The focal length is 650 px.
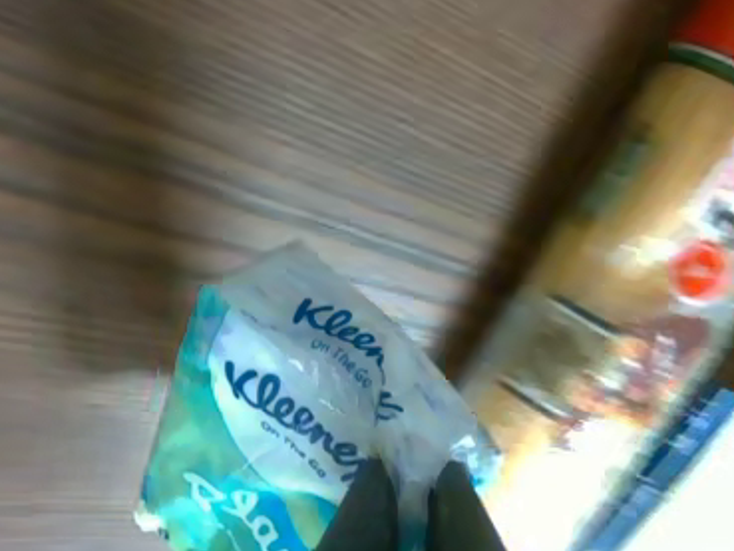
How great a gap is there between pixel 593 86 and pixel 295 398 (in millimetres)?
142

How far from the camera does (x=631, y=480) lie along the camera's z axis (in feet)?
0.864

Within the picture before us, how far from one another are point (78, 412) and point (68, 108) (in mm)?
72

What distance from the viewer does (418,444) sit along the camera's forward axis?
0.088m

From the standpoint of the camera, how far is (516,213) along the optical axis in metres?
0.193

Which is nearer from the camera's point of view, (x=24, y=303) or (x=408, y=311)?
(x=24, y=303)

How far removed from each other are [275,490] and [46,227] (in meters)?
0.079

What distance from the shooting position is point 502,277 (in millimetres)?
201

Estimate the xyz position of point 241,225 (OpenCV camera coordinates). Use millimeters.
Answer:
(-30, -12, 156)

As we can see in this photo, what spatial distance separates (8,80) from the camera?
12.4 centimetres

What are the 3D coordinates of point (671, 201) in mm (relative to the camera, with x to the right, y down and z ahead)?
(85, -21, 174)

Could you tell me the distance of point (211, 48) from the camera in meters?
0.137

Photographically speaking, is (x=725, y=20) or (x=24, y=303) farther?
(x=725, y=20)

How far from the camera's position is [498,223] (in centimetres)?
19.2

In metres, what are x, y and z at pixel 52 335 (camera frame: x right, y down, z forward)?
(-0.069, 0.013, 0.147)

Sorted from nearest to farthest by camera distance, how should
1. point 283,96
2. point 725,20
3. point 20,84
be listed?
point 20,84, point 283,96, point 725,20

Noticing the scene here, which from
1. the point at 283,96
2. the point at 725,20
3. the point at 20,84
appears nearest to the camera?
the point at 20,84

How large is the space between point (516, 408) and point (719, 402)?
107 mm

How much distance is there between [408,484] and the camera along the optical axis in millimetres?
84

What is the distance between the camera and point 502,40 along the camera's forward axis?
0.166 meters

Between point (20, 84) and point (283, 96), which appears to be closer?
point (20, 84)

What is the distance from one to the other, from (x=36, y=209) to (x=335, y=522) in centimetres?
9.7

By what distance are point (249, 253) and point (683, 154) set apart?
0.120 meters
